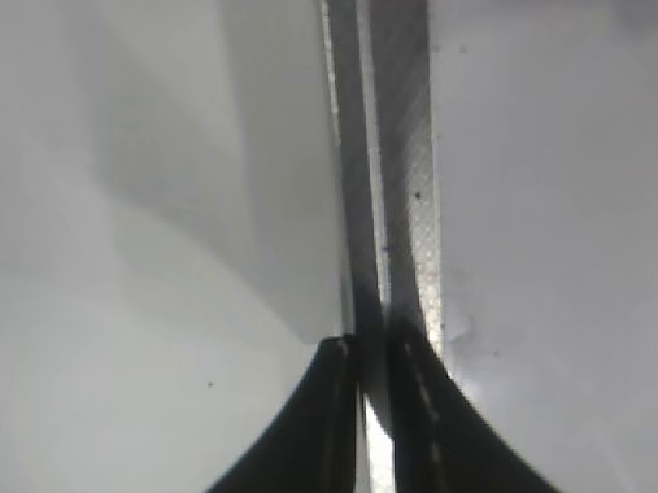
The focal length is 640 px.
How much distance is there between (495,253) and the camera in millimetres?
146

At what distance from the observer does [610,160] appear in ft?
0.455

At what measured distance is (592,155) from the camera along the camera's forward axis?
13.8cm

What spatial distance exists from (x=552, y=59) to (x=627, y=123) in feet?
0.077

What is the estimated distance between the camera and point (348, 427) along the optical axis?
0.097m

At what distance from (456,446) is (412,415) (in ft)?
0.034

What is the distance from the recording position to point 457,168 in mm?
137

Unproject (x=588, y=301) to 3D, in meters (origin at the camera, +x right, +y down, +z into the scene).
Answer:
(0.063, 0.013, 0.154)

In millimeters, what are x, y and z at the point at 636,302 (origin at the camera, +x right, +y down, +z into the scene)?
(76, 14, 155)

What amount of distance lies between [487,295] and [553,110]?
0.045 meters

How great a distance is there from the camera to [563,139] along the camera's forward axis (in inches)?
5.35

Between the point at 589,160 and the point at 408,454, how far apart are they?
3.19 inches

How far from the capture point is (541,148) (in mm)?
136

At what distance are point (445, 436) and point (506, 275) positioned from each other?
0.073 m

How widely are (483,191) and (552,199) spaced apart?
16 millimetres

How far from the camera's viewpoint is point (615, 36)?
12.7 centimetres

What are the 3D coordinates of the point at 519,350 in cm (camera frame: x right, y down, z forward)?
(4.7, 2.6, 15.8)

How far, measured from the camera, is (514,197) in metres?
0.141
